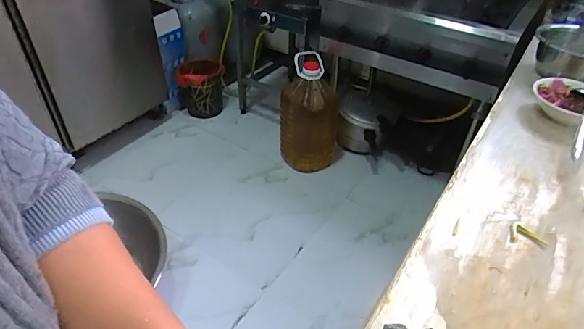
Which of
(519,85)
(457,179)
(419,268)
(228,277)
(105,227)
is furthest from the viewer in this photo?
(228,277)

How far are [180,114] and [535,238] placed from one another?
1.68 m

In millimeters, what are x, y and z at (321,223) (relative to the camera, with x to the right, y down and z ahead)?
(111, 223, 1548)

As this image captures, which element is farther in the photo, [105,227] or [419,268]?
[419,268]

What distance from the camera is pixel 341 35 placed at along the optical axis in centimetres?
150.5

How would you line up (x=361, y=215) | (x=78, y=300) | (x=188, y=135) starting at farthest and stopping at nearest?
(x=188, y=135)
(x=361, y=215)
(x=78, y=300)

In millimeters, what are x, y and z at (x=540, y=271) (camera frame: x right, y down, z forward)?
(346, 149, 570)

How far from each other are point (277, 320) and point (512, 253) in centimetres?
82.4

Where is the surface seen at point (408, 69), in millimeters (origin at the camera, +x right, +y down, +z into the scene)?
(426, -346, 1497)

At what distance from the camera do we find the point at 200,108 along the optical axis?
6.422 ft

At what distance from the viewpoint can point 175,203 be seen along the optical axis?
1.62 meters

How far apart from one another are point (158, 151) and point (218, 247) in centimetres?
59.8

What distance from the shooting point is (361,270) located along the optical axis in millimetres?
1371

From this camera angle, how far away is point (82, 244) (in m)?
0.30

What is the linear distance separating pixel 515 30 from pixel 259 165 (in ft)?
3.51

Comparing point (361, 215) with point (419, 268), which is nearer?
point (419, 268)

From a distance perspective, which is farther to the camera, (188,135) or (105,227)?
(188,135)

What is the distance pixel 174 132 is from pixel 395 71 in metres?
1.02

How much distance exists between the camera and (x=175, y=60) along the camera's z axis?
78.83 inches

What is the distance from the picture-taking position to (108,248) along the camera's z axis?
1.020 ft

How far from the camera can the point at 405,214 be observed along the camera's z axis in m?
1.58

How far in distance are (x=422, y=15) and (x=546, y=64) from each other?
1.721 ft

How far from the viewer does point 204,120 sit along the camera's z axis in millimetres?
1970
